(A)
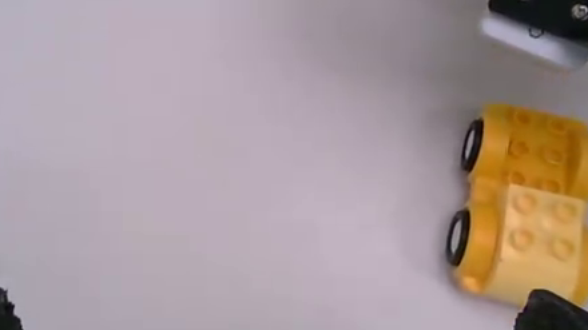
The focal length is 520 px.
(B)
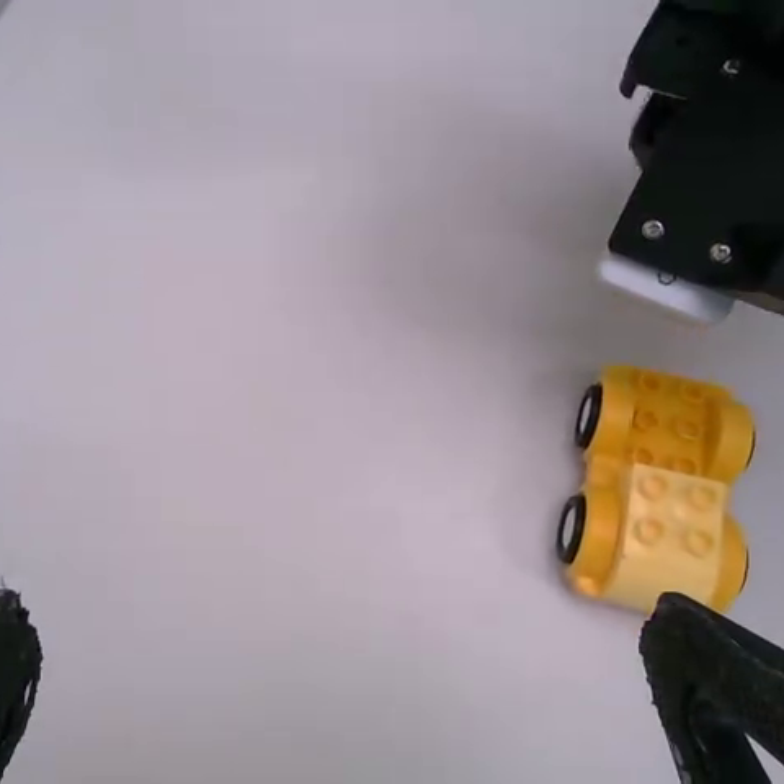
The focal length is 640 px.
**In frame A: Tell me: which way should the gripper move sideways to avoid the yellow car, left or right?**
left

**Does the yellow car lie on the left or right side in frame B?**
right

